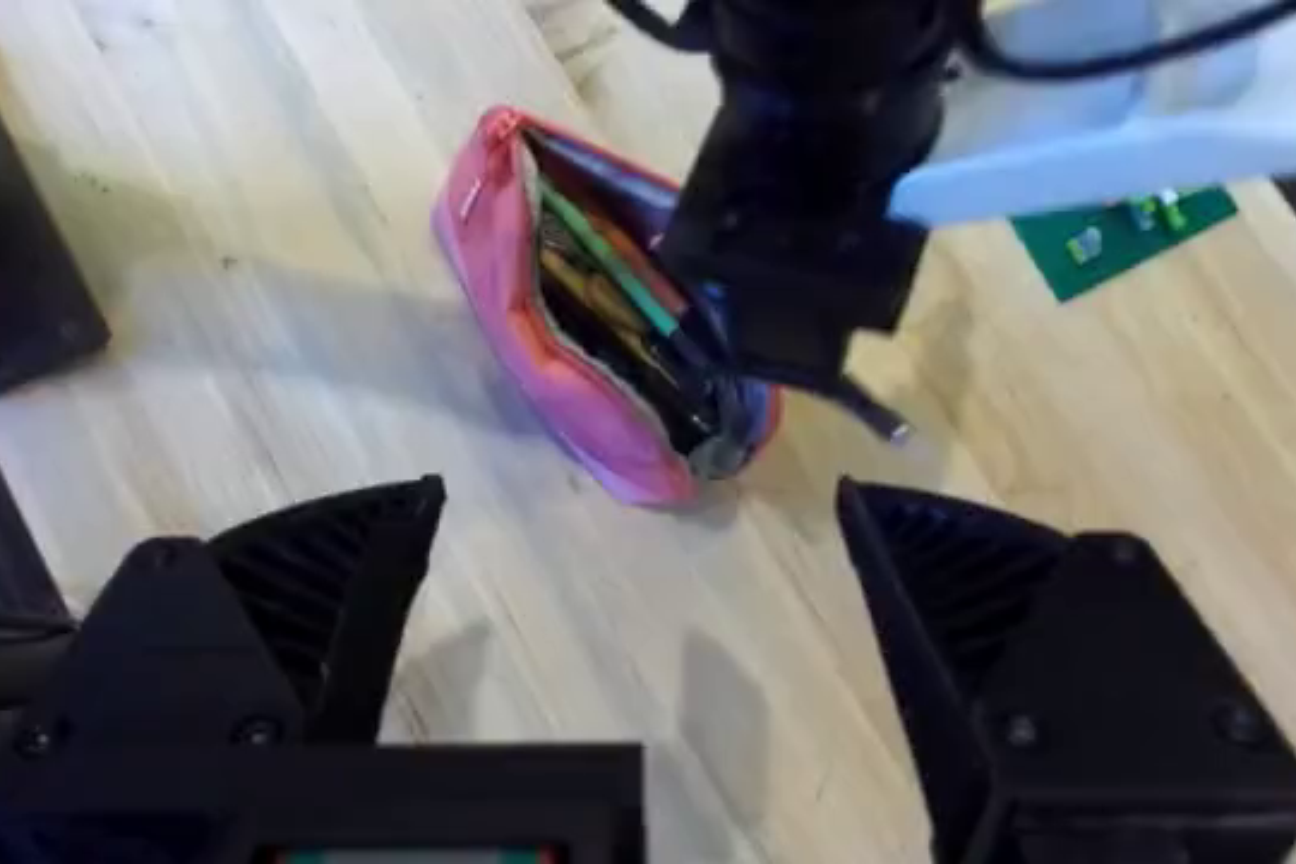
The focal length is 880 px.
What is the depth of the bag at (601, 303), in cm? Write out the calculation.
Actual span ≈ 20.5 cm
Edge pixels: (502, 108), (697, 493)
Span in the image = √((697 - 502)² + (493 - 108)²) = 432 px
Distance from the camera = focal length × actual span / span in the image = 880 × 20.5 / 432 = 41.8 cm
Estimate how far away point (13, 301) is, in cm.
43.2
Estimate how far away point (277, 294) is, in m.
0.47
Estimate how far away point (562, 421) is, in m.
0.42
